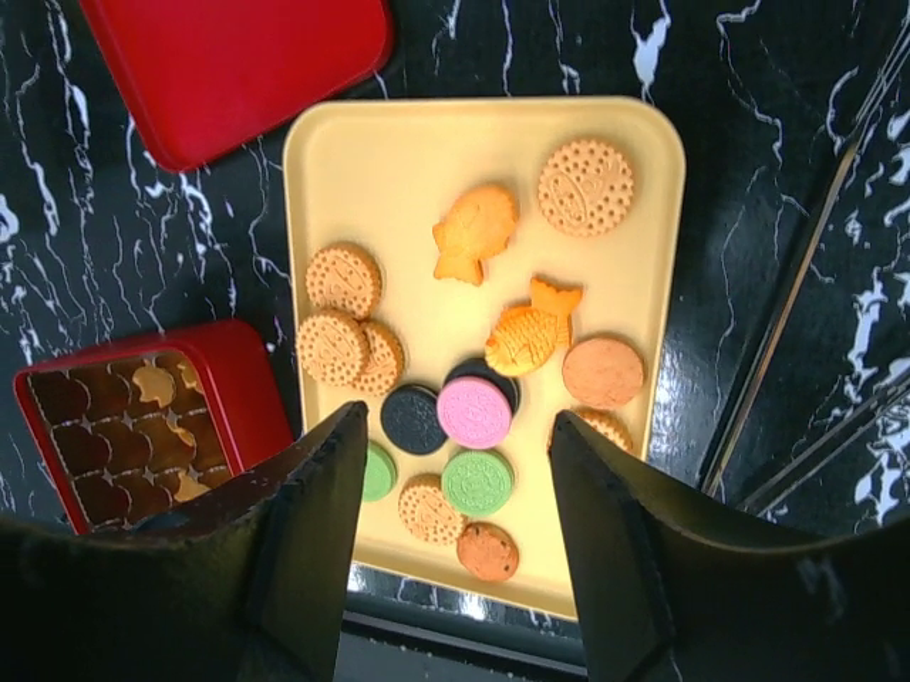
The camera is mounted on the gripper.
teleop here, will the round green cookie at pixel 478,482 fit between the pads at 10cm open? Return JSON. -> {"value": true}
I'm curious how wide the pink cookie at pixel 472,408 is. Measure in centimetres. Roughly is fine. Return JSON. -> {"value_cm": 4}
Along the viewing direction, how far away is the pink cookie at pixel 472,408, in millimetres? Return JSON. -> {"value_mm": 323}
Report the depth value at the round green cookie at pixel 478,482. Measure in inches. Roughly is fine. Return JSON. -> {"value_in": 14}
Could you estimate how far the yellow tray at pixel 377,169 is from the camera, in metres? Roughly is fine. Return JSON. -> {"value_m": 0.32}
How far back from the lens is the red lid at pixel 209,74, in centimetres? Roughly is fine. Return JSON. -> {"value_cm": 34}
